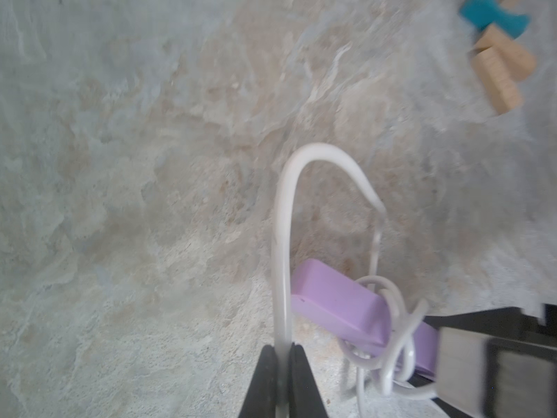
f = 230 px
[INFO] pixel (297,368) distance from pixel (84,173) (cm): 25.1
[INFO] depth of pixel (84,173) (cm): 22.2
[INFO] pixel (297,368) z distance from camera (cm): 7.5
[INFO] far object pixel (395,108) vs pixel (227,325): pixel (395,108)
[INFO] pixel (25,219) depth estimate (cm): 21.0
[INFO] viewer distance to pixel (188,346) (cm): 20.9
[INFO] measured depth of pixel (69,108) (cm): 23.0
